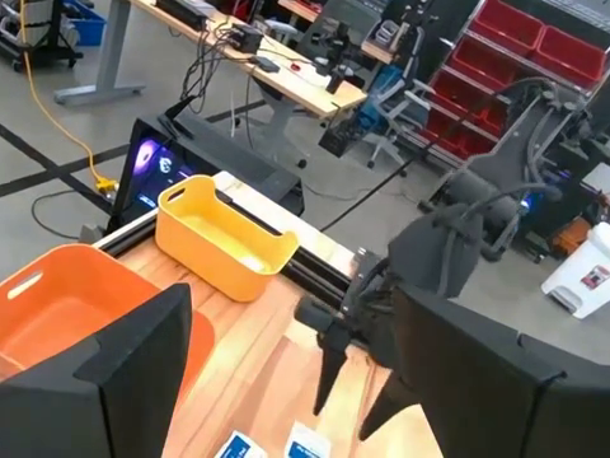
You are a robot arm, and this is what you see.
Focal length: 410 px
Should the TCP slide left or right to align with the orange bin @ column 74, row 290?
Hmm, left.

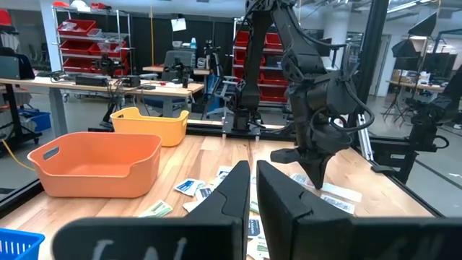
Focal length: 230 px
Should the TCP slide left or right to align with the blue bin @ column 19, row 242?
Hmm, left.

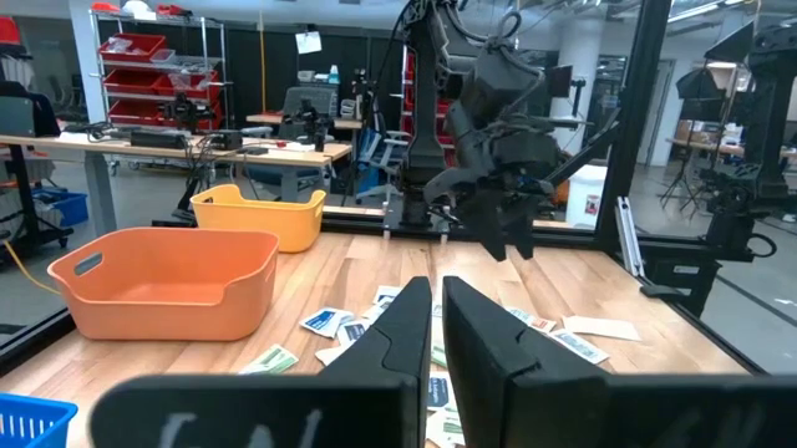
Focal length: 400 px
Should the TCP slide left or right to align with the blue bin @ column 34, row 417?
Hmm, left.

